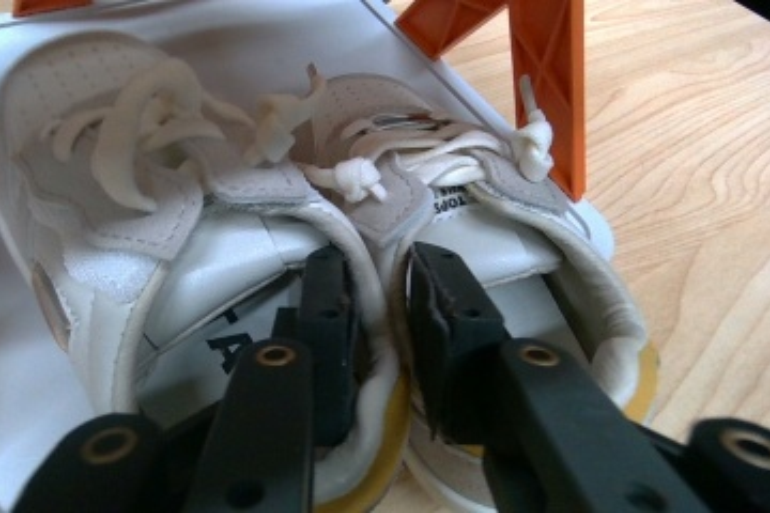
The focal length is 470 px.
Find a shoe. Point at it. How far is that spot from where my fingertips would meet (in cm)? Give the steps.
Where the fingertips would meet: at (373, 287), depth ≈ 11.4 cm
Shoe: at (165, 221), depth ≈ 8.8 cm
Ahead = object depth - fingertip depth = 8.8 - 11.4 = -2.6 cm
Right of the fingertips ≈ -4.1 cm
Down from the fingertips ≈ -1.4 cm
Distance = sqrt(ahead^2 + right^2 + down^2) = sqrt((-2.6)^2 + (-4.1)^2 + (-1.4)^2) = 5.1 cm
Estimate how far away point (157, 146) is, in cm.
9.8
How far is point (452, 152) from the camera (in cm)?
12.1
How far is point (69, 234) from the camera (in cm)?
8.7
